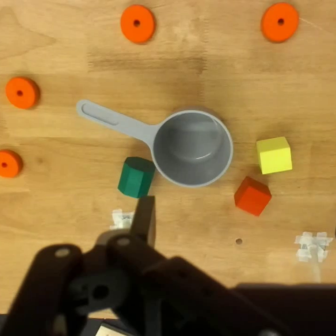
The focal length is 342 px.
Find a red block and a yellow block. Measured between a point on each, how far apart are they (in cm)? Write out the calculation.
Red block: at (253, 198), depth ≈ 40.6 cm
Yellow block: at (275, 156), depth ≈ 38.6 cm
Gap in the image plane ≈ 5.3 cm
Depth gap = 40.6 − 38.6 = 2.0 cm
Distance = √(gap in the image plane² + depth gap²) = √(5.3² + 2.0²) = 5.7 cm
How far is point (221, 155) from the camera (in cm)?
39.4
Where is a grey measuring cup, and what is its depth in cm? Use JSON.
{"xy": [192, 140], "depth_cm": 41.3}
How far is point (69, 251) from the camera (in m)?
0.107
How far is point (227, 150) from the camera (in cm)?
37.2
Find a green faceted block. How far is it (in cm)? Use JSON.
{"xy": [136, 178], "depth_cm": 39.8}
